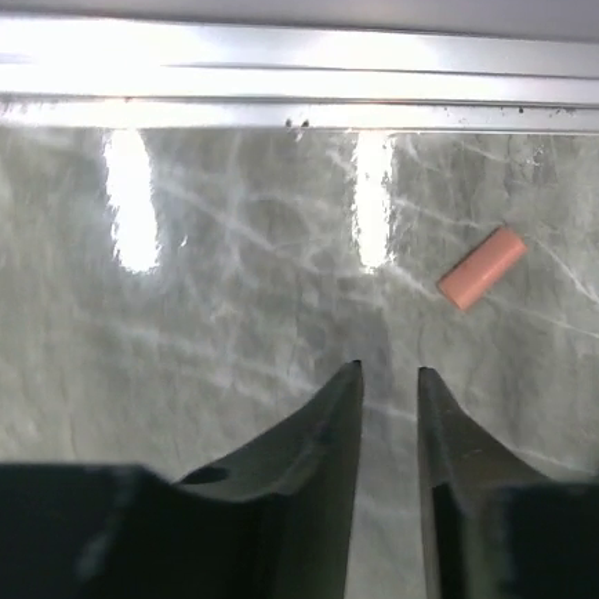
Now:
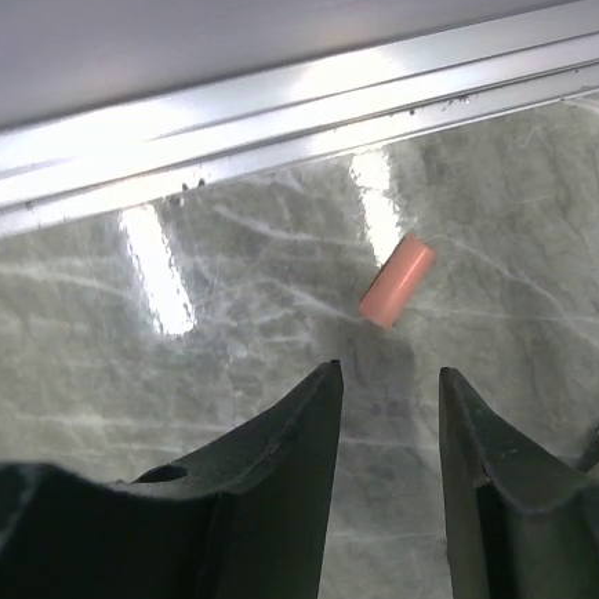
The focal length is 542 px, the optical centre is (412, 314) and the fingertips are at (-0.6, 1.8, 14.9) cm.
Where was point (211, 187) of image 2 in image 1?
[331, 130]
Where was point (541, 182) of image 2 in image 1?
out of view
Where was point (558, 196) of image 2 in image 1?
out of view
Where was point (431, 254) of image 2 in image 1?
[520, 250]
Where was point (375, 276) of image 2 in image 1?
[461, 258]
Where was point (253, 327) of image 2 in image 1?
[333, 279]
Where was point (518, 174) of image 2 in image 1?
out of view
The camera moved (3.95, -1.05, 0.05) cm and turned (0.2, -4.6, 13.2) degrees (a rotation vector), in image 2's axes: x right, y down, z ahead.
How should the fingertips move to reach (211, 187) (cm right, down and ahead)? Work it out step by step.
Match in image 1: (331, 130)
Lens distortion: small
With the camera's turn undone = (331, 130) rotated by (-0.2, 4.6, -13.2) degrees = (336, 152)
Disparity in x = 336 − 211 = 125 px
Pixels from centre = 336 − 412 = -76 px
Depth = (focal length × move right − pixels from centre × move ahead) / disparity = (542 × 3.95 − (-76) × 0.05) / 125 = (2140.9 − (-3.8)) / 125 = 2144.7 / 125 = 17.2 cm
Right of the camera = (x − centre x) × depth / focal length = (211 − 412) × 17.2 / 542 = -6.4 cm
Down from the camera = (y − centre y) × depth / focal length = (187 − 314) × 17.2 / 542 = -4.0 cm
From the fingertips = (right, down, depth) − fingertips = (-6.4, -4.0, 17.2) − (-0.6, 1.8, 14.9) = (-5.8, -5.8, 2.3) cm
If I closed now, would that point be between the fingertips? no
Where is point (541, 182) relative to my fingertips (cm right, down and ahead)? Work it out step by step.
Match in image 1: out of view, so can't triangulate
Depth ≈ 18.9 cm
Right of the camera = (x − centre x) × depth / focal length = (541 − 412) × 18.9 / 542 = 4.5 cm
Down from the camera = (y − centre y) × depth / focal length = (182 − 314) × 18.9 / 542 = -4.6 cm
From the fingertips = (right, down, depth) − fingertips = (4.5, -4.6, 18.9) − (-0.6, 1.8, 14.9) = (5.1, -6.4, 4.0) cm
If I closed now, would that point be between the fingertips? no
